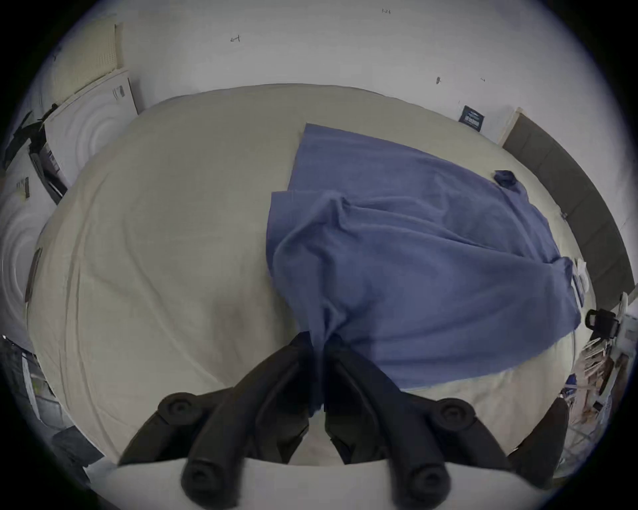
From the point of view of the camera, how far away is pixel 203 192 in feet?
0.571

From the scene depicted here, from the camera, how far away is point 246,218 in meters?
0.161

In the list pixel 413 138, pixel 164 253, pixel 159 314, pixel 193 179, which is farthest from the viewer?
pixel 413 138

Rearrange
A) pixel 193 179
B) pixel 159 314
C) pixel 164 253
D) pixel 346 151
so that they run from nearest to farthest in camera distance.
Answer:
pixel 159 314 → pixel 164 253 → pixel 193 179 → pixel 346 151

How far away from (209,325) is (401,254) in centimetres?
17.5

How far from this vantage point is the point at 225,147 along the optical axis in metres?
0.225

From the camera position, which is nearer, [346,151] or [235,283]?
[235,283]

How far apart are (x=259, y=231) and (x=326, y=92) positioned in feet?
2.130

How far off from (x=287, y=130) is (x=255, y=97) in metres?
0.327

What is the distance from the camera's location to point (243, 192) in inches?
6.98

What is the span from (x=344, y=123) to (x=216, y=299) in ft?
1.197

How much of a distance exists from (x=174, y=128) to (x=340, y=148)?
1.309ft

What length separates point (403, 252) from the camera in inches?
6.57

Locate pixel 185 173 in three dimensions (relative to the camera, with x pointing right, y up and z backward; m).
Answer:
(-0.175, 0.108, -0.191)

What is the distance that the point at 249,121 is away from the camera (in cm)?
28.3

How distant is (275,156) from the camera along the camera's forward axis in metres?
0.215

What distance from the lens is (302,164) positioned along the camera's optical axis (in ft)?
0.688

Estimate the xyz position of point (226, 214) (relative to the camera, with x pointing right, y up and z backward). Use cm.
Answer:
(-8.7, 3.9, -16.1)

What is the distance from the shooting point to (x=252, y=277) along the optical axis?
0.139m

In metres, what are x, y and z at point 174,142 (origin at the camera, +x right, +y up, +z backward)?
(-0.271, 0.211, -0.240)

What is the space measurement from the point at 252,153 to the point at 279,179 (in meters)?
0.074

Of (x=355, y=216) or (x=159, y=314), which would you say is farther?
(x=355, y=216)

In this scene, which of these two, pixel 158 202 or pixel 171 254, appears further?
pixel 158 202
